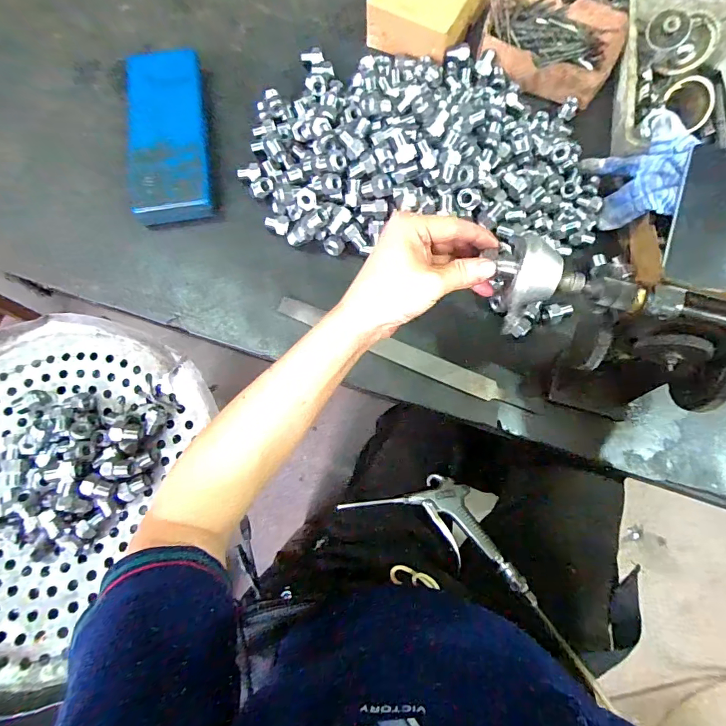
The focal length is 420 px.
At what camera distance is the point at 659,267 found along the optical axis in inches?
17.90

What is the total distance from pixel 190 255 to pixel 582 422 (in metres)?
0.482

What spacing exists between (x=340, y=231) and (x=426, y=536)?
380 millimetres

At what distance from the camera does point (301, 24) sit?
1.994ft

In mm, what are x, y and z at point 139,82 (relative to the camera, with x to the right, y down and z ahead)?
(-281, -353, 528)

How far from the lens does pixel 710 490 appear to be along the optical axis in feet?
1.448

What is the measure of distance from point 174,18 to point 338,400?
0.744 m

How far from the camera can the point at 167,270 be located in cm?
49.7

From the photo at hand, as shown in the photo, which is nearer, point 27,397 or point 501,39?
point 27,397

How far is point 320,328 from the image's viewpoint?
303mm

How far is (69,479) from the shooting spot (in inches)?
17.01

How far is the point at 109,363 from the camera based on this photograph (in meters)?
0.513

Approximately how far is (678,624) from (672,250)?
0.872m

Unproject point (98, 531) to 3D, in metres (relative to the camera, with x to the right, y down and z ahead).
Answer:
(-0.283, 0.181, 0.451)

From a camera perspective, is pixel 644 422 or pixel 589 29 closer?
pixel 644 422

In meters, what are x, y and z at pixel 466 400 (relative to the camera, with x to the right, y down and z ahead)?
(0.111, 0.040, 0.453)

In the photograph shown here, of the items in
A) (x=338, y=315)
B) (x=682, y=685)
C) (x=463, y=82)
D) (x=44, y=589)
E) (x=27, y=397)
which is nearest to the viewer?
(x=338, y=315)

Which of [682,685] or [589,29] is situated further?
[682,685]

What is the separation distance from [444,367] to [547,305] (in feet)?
0.442

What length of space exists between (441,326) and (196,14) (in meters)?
0.583

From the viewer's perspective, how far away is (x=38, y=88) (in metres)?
0.592

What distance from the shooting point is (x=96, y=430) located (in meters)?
0.474

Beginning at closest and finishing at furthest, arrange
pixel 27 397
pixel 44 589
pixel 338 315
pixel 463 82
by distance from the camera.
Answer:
pixel 338 315
pixel 44 589
pixel 27 397
pixel 463 82
